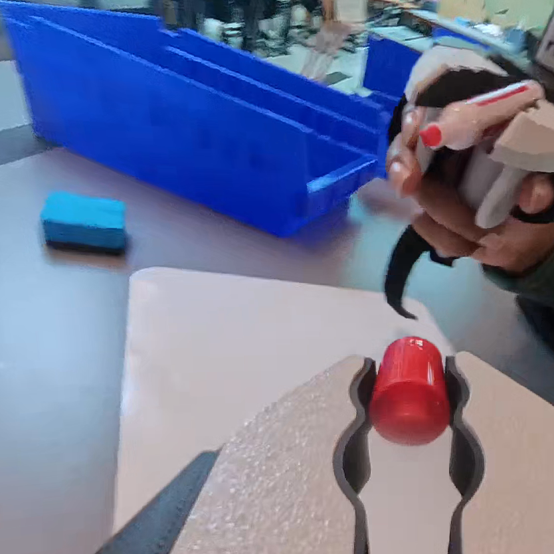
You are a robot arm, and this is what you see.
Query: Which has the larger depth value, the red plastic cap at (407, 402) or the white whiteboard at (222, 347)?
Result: That would be the white whiteboard.
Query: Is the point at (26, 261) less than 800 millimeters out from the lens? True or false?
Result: true
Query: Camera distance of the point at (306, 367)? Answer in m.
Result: Roughly 0.357 meters from the viewpoint.
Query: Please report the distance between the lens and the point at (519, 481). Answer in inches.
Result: Roughly 3.0 inches from the viewpoint.
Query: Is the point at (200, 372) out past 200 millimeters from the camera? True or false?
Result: true
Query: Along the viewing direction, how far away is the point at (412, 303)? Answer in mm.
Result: Depth: 467 millimeters.
